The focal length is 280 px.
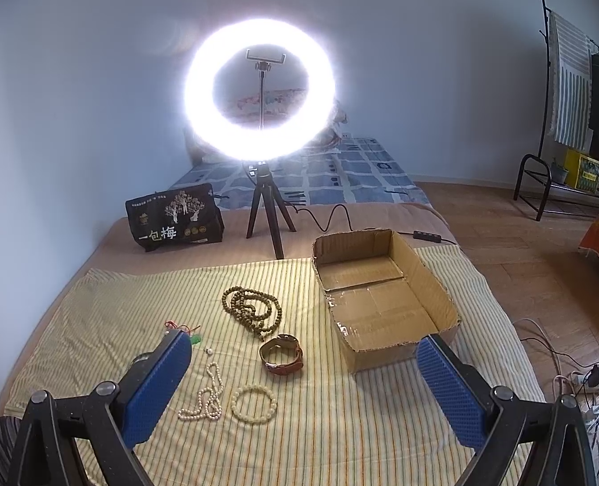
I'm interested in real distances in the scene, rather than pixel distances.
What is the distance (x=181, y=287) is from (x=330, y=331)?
0.304 m

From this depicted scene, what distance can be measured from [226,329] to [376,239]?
32.5 centimetres

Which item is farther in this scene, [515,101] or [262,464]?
[515,101]

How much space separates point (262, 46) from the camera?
1.274 feet

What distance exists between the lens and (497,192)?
1657 millimetres

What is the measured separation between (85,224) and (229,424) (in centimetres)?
68.5

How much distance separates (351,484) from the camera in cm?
20.8

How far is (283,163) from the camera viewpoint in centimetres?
119.3

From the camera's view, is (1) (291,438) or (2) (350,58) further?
(2) (350,58)

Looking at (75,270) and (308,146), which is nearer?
(75,270)

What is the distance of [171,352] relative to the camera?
0.086 metres

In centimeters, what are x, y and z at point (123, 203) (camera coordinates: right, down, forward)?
(-60.4, -14.2, 80.0)

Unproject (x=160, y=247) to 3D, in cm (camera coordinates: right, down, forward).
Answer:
(-35.8, 0.9, 64.2)

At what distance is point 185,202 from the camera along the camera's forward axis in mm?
600

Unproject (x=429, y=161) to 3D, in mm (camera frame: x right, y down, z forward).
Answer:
(916, -587, 1736)

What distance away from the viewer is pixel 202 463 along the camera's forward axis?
23.3cm

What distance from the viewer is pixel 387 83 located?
58.23 inches

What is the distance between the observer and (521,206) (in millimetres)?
1461

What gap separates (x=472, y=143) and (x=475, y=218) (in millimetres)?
689

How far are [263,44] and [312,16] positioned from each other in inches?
54.08

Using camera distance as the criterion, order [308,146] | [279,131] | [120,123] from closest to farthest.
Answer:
[279,131]
[120,123]
[308,146]

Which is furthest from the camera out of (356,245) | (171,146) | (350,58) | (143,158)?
(350,58)

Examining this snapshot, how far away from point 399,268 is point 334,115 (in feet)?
3.034
